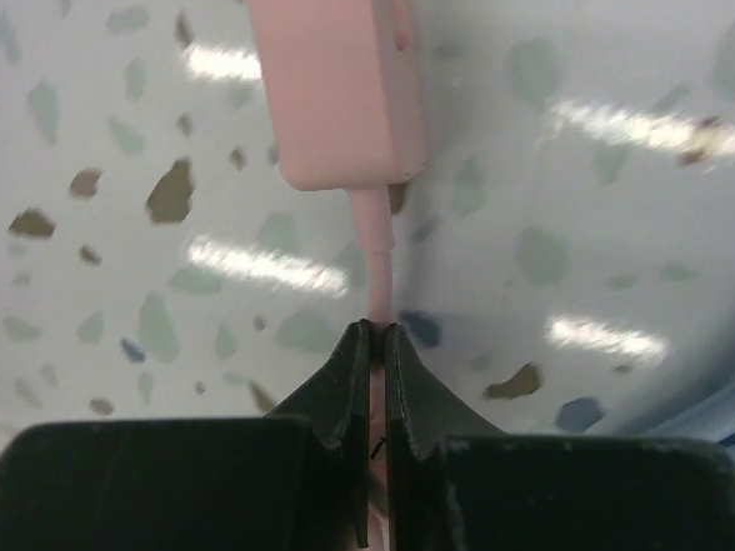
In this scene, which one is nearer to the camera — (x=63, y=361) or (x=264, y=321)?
(x=264, y=321)

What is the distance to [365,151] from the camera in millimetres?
105

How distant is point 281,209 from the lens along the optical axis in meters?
0.155

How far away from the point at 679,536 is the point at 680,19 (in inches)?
5.20

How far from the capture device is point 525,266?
0.472ft

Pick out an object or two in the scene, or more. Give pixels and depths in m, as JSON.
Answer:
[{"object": "strip", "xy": [335, 70], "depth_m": 0.100}]

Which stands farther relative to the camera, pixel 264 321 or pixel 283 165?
pixel 264 321

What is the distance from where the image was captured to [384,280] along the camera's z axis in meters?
0.141

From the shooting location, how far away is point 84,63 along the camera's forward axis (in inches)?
6.11

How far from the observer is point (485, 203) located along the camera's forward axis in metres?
0.141

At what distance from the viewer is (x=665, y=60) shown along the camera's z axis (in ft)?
0.396

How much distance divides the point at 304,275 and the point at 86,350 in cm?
9.6

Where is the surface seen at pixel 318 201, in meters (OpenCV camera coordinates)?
(-0.015, -0.023, 0.152)

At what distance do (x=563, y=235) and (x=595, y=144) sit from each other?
0.026 metres

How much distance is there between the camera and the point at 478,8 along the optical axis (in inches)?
4.98

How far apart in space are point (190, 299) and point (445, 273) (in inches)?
3.50

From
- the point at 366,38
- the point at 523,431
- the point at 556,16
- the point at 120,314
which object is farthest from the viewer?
the point at 120,314

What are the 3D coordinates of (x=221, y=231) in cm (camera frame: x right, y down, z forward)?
(-4.8, -1.4, 16.2)
